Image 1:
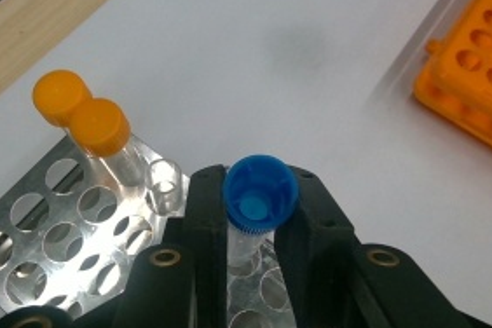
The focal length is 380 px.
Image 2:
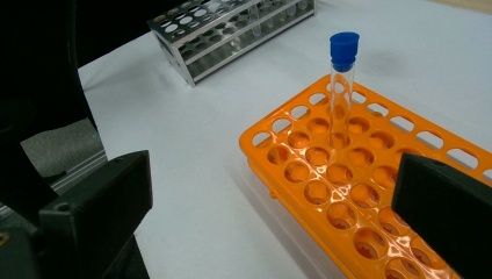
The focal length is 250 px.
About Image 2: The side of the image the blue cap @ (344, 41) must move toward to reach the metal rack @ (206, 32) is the left.
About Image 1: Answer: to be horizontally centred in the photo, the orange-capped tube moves right.
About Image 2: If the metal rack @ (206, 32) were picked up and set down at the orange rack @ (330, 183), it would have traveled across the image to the right.
